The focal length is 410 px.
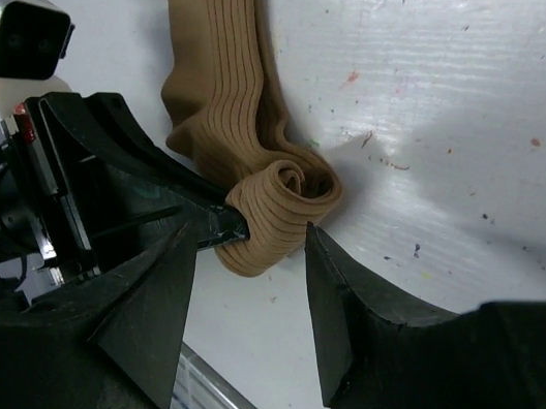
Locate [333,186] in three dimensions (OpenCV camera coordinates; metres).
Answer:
(0.028, -0.008, 0.188)

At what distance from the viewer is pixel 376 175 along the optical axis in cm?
17.8

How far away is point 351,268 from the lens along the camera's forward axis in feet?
0.340

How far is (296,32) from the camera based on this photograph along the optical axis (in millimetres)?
186

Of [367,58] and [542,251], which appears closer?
[542,251]

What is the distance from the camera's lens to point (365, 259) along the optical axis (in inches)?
7.74

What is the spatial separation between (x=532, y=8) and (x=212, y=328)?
28.9cm

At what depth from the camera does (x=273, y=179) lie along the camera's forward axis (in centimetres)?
17.8

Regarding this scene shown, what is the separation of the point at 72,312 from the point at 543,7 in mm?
149

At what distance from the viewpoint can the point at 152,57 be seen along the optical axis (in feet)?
0.907

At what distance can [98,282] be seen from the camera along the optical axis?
3.64 inches

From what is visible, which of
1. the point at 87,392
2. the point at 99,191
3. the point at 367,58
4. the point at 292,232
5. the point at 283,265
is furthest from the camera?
the point at 283,265

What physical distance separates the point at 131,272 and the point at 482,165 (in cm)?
12.3

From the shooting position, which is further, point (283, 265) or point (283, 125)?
point (283, 265)

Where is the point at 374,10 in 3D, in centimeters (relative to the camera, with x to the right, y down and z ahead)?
(4.0, -7.6, 15.6)

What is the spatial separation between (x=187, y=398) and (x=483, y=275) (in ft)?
1.073

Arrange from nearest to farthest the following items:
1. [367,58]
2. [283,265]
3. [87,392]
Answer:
[87,392] → [367,58] → [283,265]

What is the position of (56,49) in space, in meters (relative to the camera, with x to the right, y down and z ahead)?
(-0.124, -0.089, 0.224)

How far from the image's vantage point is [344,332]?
0.256 feet

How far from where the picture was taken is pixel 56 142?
199 mm

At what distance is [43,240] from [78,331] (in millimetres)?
164

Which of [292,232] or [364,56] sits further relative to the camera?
[292,232]

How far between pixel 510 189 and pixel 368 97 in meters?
0.064
